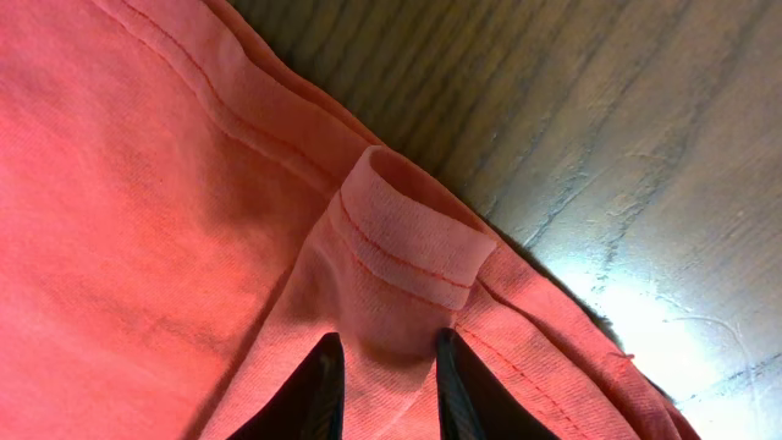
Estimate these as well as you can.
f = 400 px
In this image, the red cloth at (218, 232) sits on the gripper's left.
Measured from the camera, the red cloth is 11.3 cm away.
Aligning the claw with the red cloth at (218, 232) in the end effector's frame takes 4.8 cm left and 2.0 cm up.
